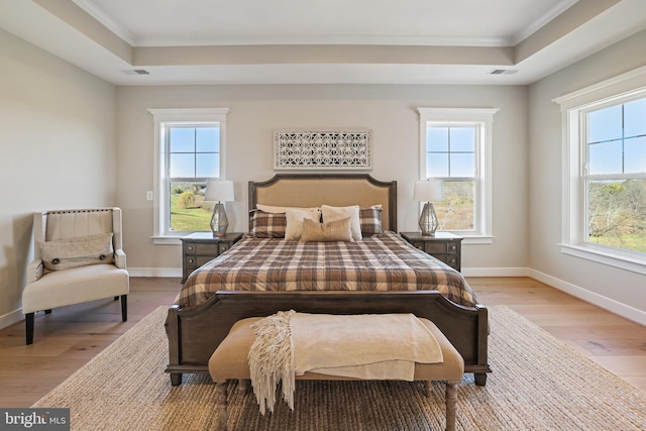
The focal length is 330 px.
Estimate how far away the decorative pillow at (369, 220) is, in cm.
385.4
